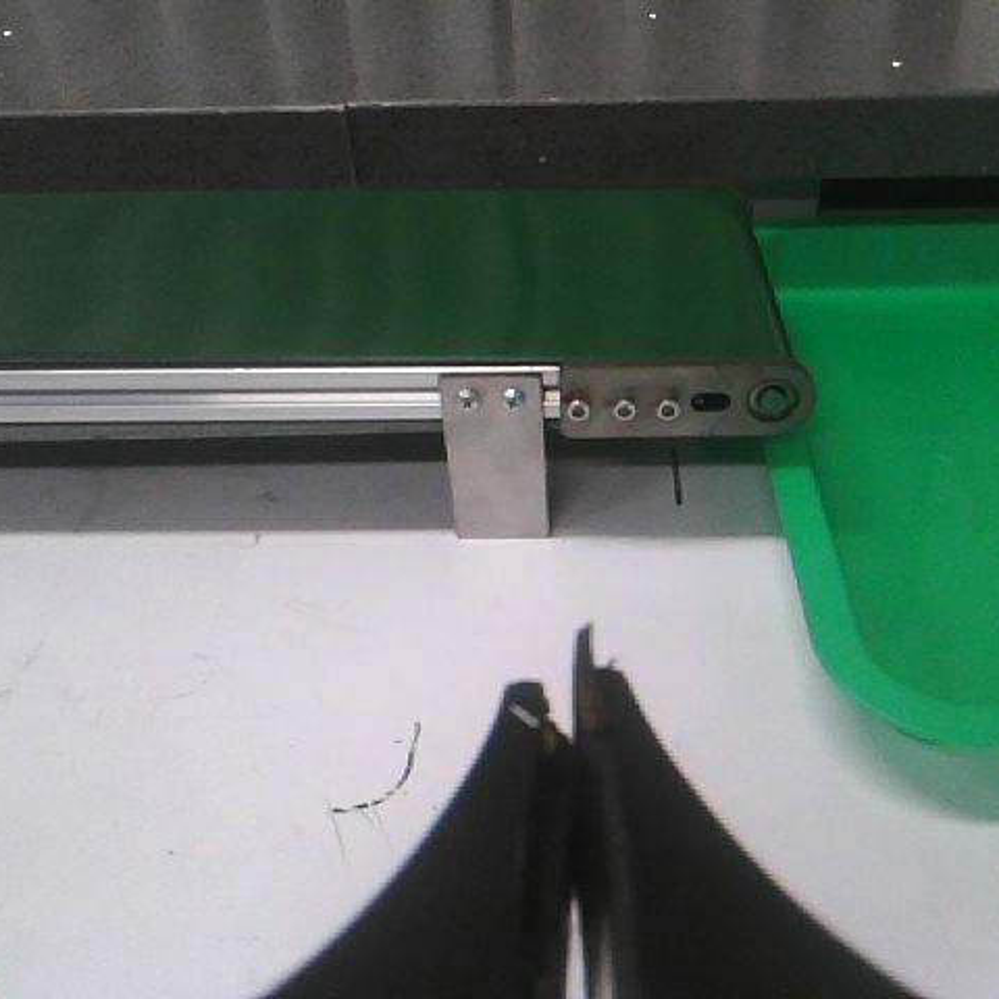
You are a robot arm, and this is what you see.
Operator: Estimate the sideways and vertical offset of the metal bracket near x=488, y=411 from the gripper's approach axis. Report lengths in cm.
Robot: left: 2.5cm / down: 2.7cm
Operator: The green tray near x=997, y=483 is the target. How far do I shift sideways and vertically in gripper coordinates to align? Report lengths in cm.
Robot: right: 16.1cm / down: 6.6cm
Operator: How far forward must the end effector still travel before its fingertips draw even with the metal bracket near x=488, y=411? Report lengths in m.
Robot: about 0.223m
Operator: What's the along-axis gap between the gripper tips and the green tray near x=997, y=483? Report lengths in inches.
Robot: about 10.2in
